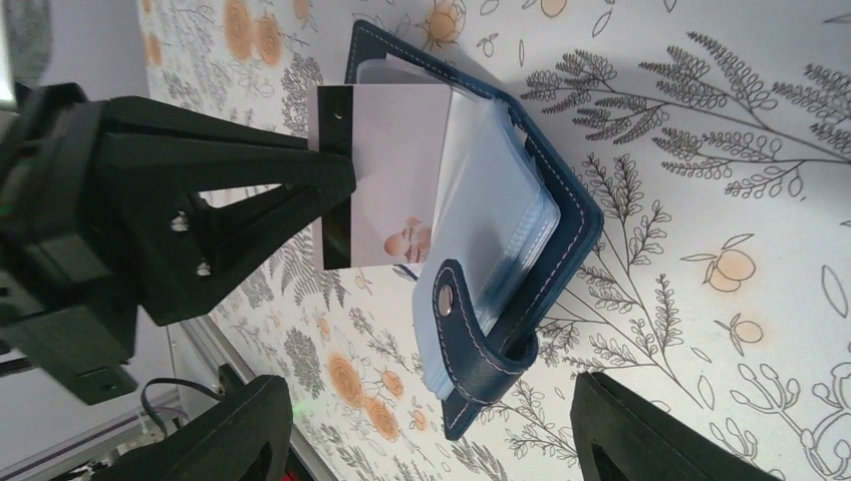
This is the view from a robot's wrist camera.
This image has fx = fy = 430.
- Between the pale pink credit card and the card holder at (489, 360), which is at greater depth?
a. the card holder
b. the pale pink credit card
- b
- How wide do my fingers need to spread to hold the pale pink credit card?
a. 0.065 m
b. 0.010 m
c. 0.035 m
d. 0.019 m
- c
